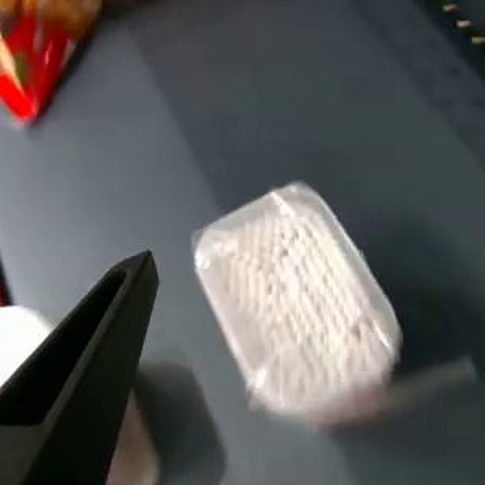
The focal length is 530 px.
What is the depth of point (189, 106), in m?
0.353
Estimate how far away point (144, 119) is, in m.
0.353
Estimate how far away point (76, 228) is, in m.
0.330
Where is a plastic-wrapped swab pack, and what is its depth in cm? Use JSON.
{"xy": [303, 309], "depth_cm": 20.4}
